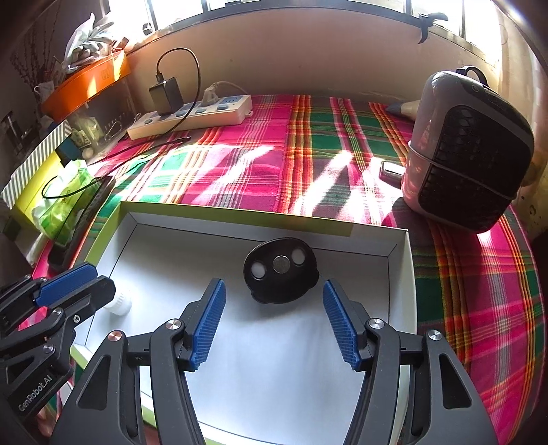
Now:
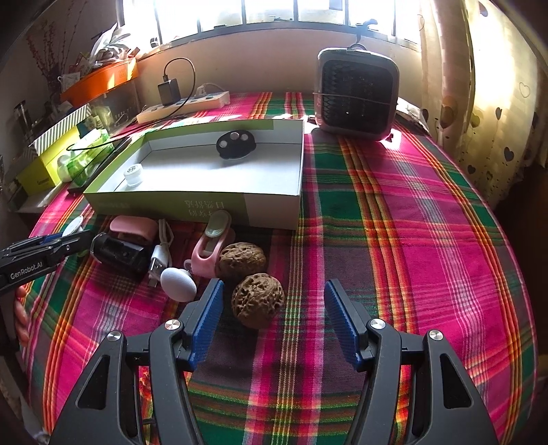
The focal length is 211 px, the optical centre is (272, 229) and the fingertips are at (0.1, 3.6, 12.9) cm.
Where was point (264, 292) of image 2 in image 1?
out of view
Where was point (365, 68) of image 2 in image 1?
[503, 135]
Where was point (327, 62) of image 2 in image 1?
[454, 109]
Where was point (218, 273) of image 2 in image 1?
out of view
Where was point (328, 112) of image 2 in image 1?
[430, 190]
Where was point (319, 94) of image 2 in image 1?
[427, 160]
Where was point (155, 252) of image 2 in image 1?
out of view
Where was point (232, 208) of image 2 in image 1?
out of view
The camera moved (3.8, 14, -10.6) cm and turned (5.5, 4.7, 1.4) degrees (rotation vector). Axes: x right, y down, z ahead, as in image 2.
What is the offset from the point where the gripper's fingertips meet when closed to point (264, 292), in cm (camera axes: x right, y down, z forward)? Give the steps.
Same point in image 1: out of view, so can't triangulate
Estimated depth ≈ 10.7 cm
Right of the camera = (x - centre x) · depth / focal length = (264 - 272) · 10.7 / 211 = -0.4 cm
Down from the camera = (y - centre y) · depth / focal length = (292 - 229) · 10.7 / 211 = 3.2 cm
From the fingertips = (right, down, depth) - fingertips = (-0.4, 3.2, 10.7) - (0.1, 3.6, 12.9) = (-0.5, -0.4, -2.2) cm
Would the fingertips close on that exact spot? yes
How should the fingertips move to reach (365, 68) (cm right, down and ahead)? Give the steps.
Same point in image 1: (503, 135)
Lens distortion: too large to triangulate
Estimated depth ≈ 18.7 cm
Right of the camera ≈ 11.6 cm
Down from the camera ≈ -20.0 cm
From the fingertips = (right, down, depth) - fingertips = (11.6, -20.0, 18.7) - (0.1, 3.6, 12.9) = (11.5, -23.6, 5.8) cm
Would the fingertips close on that exact spot? no
